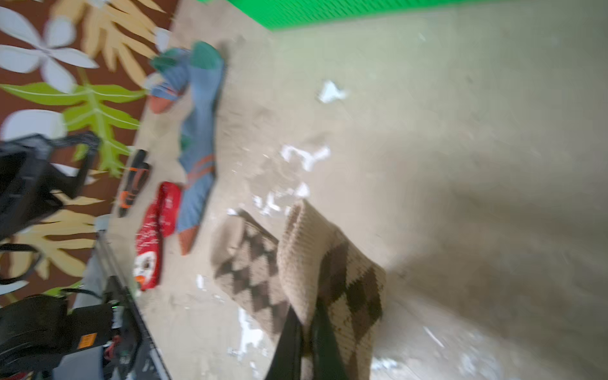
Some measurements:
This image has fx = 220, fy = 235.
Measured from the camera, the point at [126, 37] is 53cm away.
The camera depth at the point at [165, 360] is 30cm.
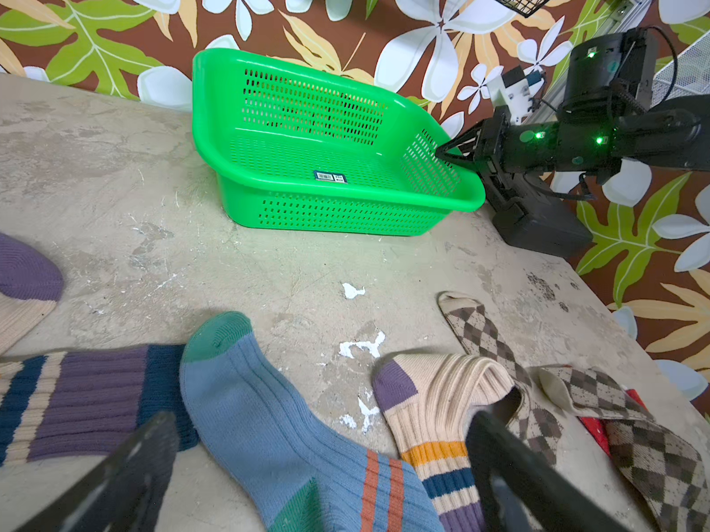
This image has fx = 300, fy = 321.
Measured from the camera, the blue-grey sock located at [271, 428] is 22cm away.
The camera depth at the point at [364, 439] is 26cm.
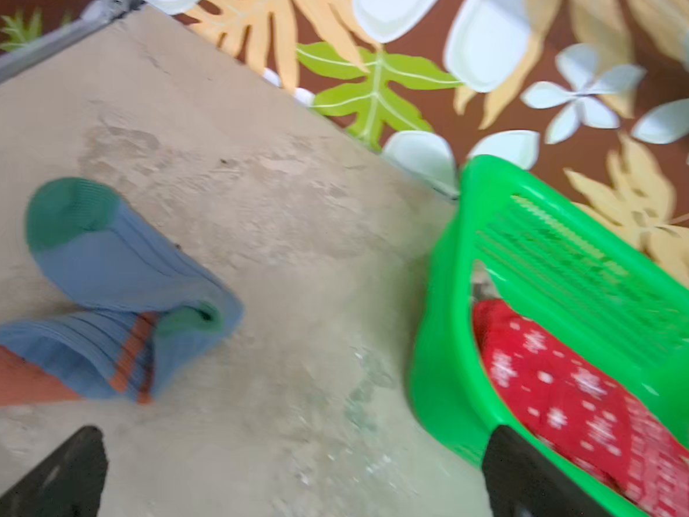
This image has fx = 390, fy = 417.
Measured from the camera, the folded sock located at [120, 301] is 21cm away.
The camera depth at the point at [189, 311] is 20cm.
